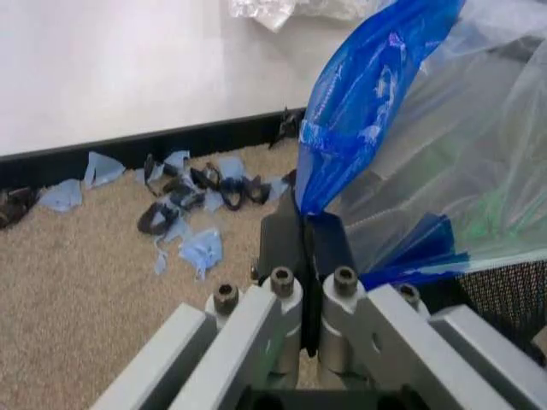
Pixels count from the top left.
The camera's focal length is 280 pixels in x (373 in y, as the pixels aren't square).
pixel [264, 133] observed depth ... 22.6 in
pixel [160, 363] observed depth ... 2.4 in
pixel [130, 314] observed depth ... 12.9 in
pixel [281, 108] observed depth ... 22.6 in
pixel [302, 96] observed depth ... 22.9 in
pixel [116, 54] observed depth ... 15.9 in
